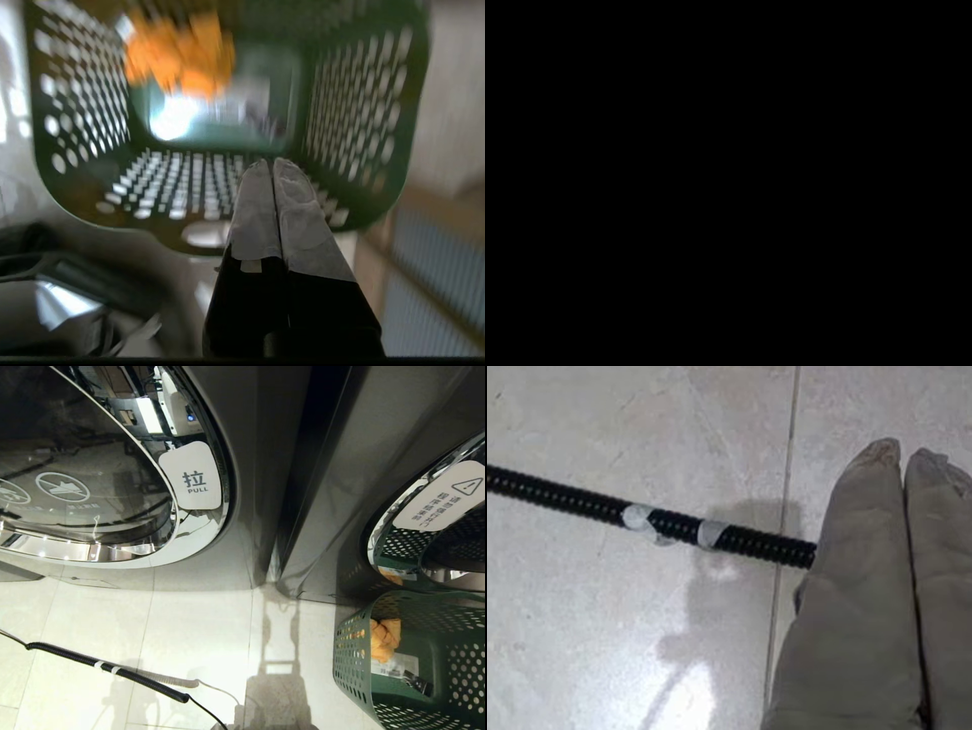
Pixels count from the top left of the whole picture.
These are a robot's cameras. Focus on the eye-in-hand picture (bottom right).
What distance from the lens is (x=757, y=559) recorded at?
0.650 metres

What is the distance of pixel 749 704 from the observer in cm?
63.7

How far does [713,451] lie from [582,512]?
4.37 inches

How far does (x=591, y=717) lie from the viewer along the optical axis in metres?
0.651

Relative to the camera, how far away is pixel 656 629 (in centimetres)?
65.1

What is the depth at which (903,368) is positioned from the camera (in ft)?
2.154

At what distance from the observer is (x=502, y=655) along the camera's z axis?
664 mm

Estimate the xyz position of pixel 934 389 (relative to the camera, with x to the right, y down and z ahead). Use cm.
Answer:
(16.5, -12.8, 65.2)

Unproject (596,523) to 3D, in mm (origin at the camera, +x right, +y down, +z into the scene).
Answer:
(-101, -20, 665)

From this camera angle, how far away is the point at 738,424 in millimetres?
666

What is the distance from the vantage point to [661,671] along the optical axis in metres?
0.648

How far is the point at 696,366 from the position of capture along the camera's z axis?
0.675 m

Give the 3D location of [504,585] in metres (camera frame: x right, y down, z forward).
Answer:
(-0.172, 0.028, 0.669)

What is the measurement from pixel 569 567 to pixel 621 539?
0.046 meters
